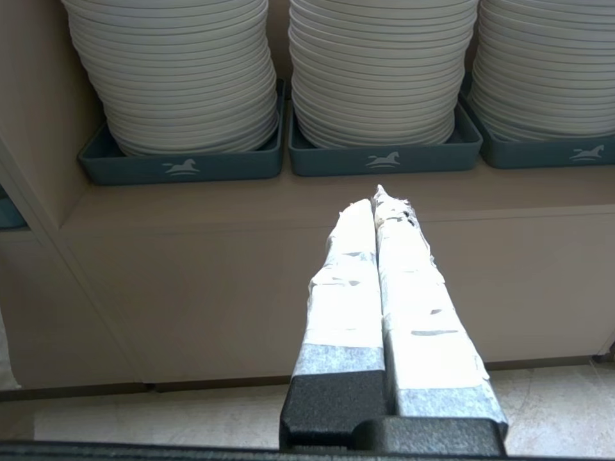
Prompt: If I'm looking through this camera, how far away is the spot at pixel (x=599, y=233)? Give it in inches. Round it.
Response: Somewhere near 19 in.

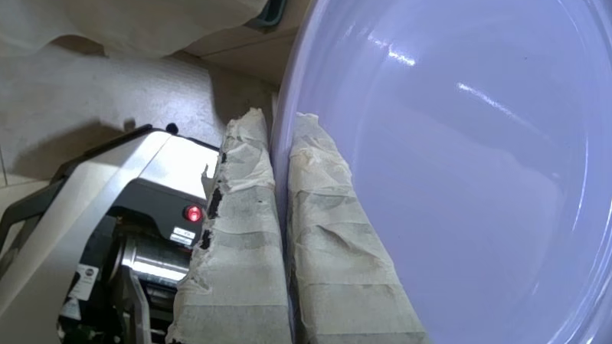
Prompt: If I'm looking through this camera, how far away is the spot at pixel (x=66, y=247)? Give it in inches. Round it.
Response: Somewhere near 29 in.

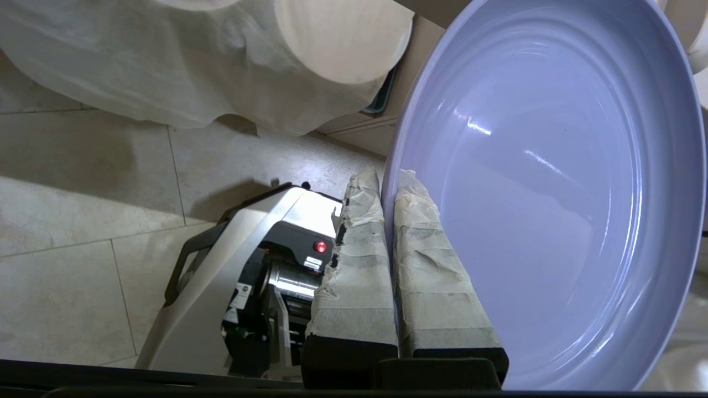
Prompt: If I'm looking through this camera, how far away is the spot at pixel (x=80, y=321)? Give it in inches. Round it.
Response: Somewhere near 35 in.

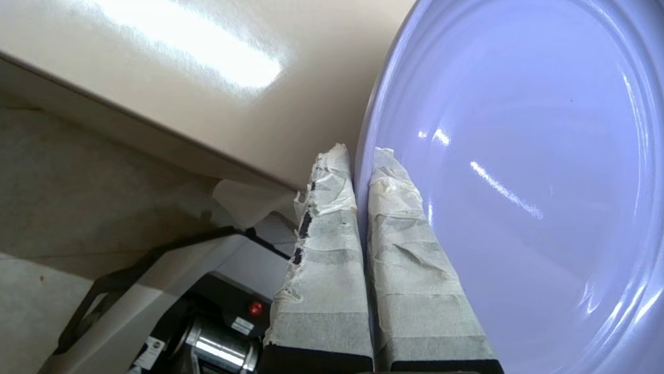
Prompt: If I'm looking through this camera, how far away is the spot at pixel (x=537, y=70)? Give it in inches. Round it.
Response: Somewhere near 7 in.

